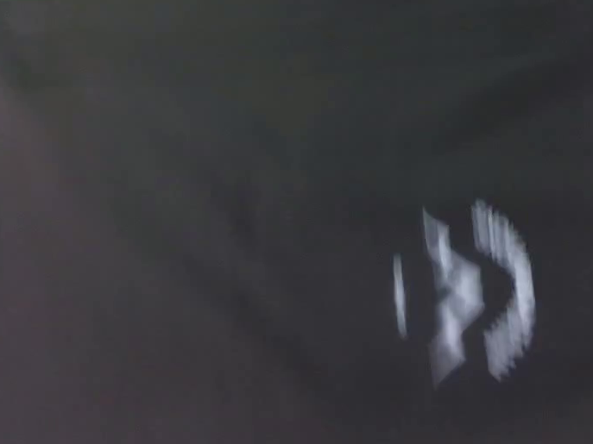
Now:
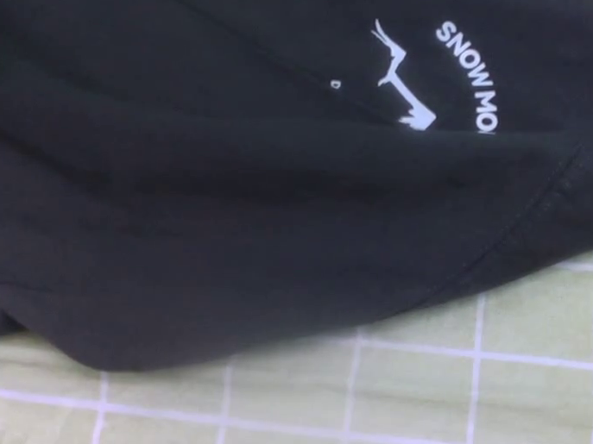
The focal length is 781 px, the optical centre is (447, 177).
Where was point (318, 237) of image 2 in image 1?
[402, 413]
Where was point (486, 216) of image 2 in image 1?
[539, 372]
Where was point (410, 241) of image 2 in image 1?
[479, 404]
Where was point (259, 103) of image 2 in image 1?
[342, 316]
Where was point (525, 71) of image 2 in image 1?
[549, 253]
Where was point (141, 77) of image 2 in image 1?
[249, 312]
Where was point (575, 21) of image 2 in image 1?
[581, 209]
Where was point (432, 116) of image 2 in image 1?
[480, 301]
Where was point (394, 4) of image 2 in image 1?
[437, 222]
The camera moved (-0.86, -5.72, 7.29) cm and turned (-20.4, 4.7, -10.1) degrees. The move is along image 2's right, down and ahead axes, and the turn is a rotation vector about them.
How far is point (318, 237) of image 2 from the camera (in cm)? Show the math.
Match in image 1: (402, 413)
Lens distortion: small
Corrected for the turn = (402, 413) rotated by (20.4, -4.7, 10.1) degrees = (325, 113)
Disparity in y = 113 - 237 = -124 px
Pixels from centre = 113 - 177 = -64 px
Depth = (focal length * move down - pixels from centre * move ahead) / disparity = (781 * (-5.72) - (-64) * 7.29) / (-124) = (-4467.32 - (-466.56)) / (-124) = -4000.76 / (-124) = 32.3 cm
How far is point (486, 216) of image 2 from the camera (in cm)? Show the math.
Match in image 1: (539, 372)
Lens distortion: small
Corrected for the turn = (539, 372) rotated by (20.4, -4.7, 10.1) degrees = (462, 98)
Disparity in y = 98 - 216 = -118 px
Pixels from centre = 98 - 177 = -79 px
Depth = (focal length * move down - pixels from centre * move ahead) / disparity = (781 * (-5.72) - (-79) * 7.29) / (-118) = (-4467.32 - (-575.91)) / (-118) = -3891.41 / (-118) = 33.0 cm
